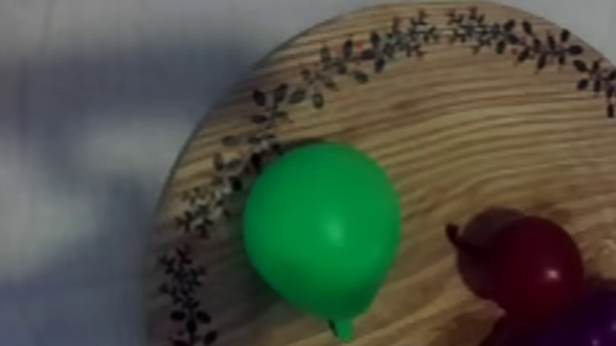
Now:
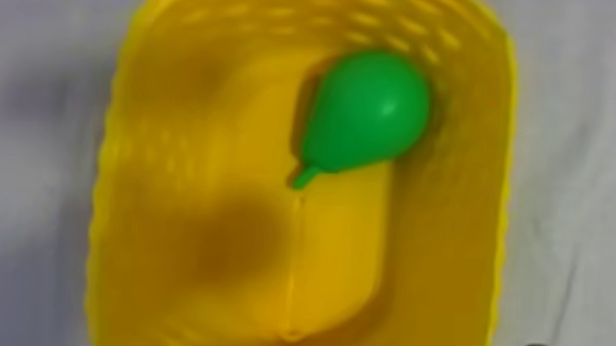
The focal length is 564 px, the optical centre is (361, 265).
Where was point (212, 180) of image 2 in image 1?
out of view
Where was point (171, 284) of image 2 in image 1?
out of view
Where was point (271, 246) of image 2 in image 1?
out of view
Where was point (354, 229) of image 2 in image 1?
out of view
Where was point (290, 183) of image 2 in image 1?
out of view
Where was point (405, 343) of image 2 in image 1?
out of view
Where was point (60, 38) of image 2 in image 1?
out of view
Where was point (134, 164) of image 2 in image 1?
out of view
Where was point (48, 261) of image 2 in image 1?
out of view
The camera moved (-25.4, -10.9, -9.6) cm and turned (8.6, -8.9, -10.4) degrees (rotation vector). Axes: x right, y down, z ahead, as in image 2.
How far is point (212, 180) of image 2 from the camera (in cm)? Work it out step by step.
Match in image 1: out of view, so can't triangulate
Estimated depth ≈ 34.0 cm
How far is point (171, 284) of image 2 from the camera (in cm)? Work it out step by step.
Match in image 1: out of view, so can't triangulate
Estimated depth ≈ 29.8 cm
